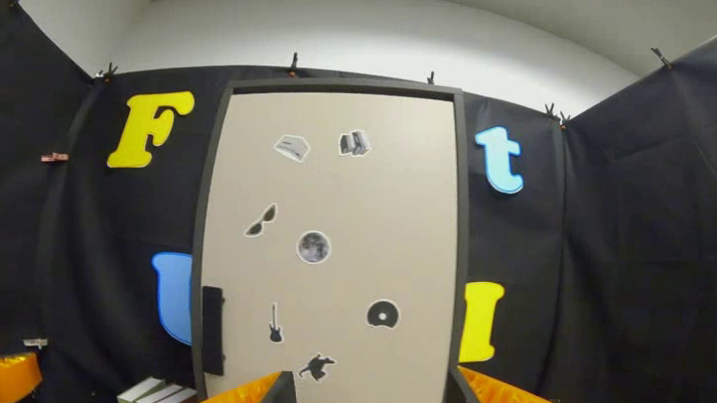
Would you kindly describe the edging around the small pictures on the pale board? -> The small pictures have a thin white border around their outlines.
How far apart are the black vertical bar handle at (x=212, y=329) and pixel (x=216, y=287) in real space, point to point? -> Looks like 0.07 metres.
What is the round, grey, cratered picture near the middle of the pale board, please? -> It is a sticker or cutout of the moon.
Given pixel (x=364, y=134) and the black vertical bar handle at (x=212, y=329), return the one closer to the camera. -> Looks like the black vertical bar handle at (x=212, y=329).
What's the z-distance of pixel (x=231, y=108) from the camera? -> Somewhere near 0.48 metres.
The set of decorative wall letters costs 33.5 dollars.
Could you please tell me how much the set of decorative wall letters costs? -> The set of decorative wall letters costs 33.5 dollars.
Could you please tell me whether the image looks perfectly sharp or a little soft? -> The image looks a little soft, with slightly blurred fine details.
